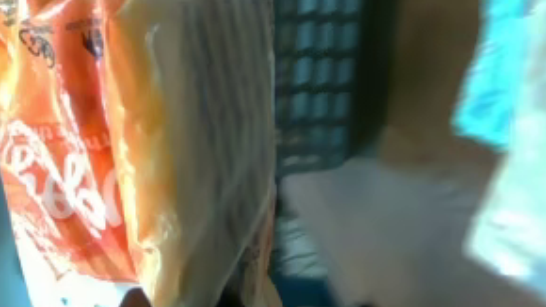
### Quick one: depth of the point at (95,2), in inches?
Close to 3.2 in.

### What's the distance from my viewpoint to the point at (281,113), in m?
0.627 m from the camera.

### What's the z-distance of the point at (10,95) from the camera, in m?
I'd estimate 0.098 m.

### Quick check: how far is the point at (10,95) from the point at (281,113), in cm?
53.3 cm or so.

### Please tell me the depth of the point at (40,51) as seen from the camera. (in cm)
Around 9.1 cm.

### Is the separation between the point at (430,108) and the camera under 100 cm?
Yes.

